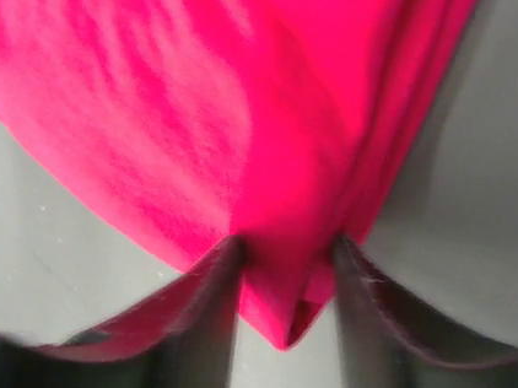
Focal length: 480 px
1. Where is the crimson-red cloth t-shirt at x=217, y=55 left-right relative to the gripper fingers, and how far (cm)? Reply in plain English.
Approximately 2 cm to the left.
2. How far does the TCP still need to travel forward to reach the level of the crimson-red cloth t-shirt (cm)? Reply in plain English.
The crimson-red cloth t-shirt is 3 cm ahead.
